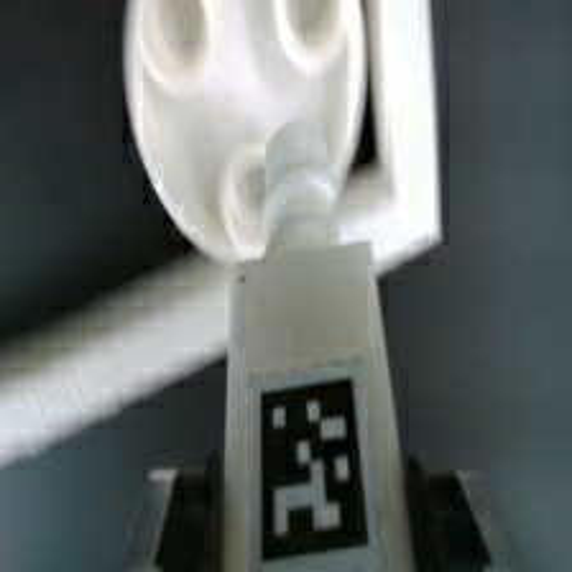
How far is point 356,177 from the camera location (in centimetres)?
22.0

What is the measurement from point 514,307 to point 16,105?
289 mm

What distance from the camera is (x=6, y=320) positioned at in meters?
0.22

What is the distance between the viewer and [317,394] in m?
0.08

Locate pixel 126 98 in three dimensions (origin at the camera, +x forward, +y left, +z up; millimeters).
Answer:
(201, 81, 51)

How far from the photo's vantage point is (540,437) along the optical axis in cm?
29.1

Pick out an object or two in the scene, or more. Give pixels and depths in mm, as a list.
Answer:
- socket (312, 31): 182 mm

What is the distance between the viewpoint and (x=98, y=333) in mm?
209

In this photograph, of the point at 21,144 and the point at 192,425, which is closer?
the point at 21,144

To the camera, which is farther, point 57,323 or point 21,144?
point 57,323

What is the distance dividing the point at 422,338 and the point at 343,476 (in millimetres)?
198

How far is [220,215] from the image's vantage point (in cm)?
19.9

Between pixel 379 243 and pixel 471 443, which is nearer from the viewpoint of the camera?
pixel 379 243

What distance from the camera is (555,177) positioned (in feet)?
0.78

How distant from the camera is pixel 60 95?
0.20 meters

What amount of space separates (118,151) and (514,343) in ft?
0.82

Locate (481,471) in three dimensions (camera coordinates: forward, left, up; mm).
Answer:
(293, -139, -77)
